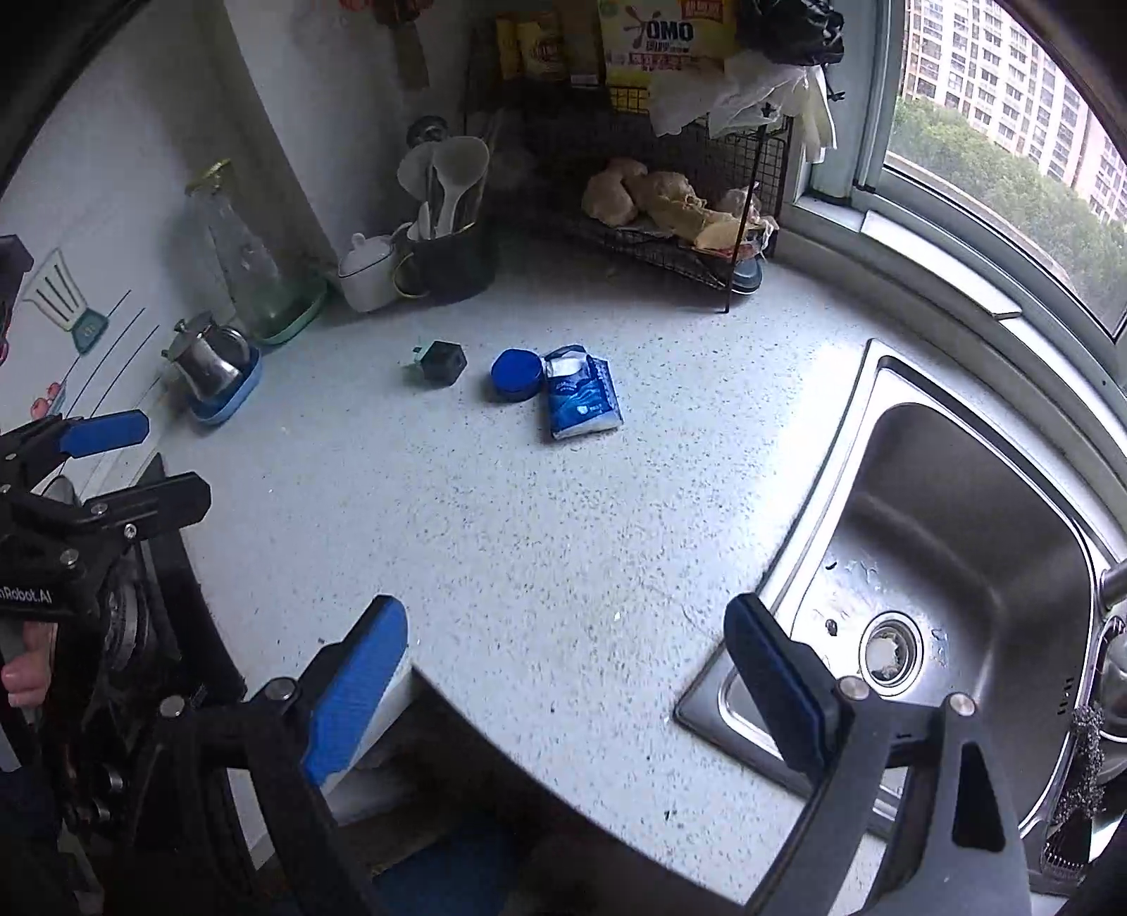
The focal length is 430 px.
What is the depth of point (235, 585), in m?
0.284
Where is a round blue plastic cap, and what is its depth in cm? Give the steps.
Pixel: (518, 370)
Edge pixels: (491, 375), (543, 375)
Apparent size = 543 - 491 = 52 px
Physical size: about 4.3 cm
Distance from the camera = focal length * physical size / apparent size = 430 * 4.3 / 52 = 35.6 cm
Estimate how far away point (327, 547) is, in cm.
29.6
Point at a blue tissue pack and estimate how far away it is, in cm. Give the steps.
Pixel: (581, 389)
Edge pixels: (548, 395), (612, 382)
Apparent size = sqrt((612 - 548)^2 + (395 - 382)^2) = 65 px
Physical size: about 5.0 cm
Distance from the camera = focal length * physical size / apparent size = 430 * 5.0 / 65 = 33.1 cm
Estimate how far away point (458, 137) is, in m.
0.328
